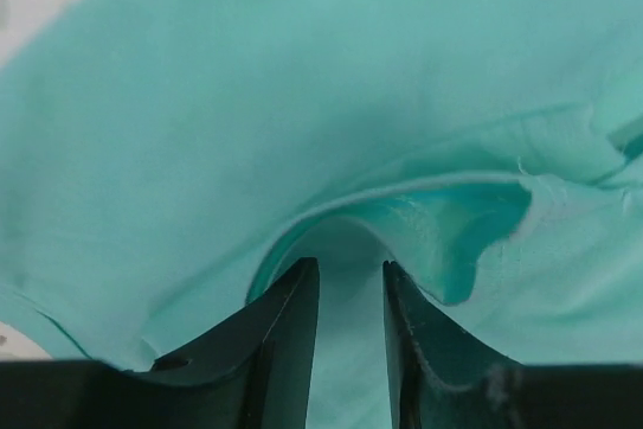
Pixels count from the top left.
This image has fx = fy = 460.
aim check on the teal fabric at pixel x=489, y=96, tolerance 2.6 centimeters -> No.
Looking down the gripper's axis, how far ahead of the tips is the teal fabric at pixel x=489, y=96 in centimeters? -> 5 centimeters in the pointing direction.
